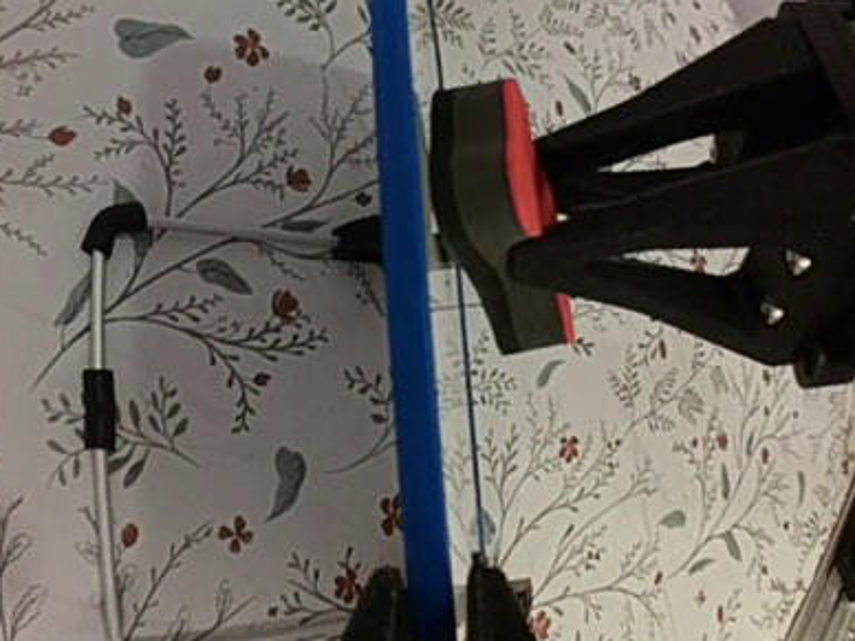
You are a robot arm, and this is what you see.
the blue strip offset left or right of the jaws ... Left: 0.6 cm
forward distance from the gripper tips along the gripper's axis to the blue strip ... 3.8 cm
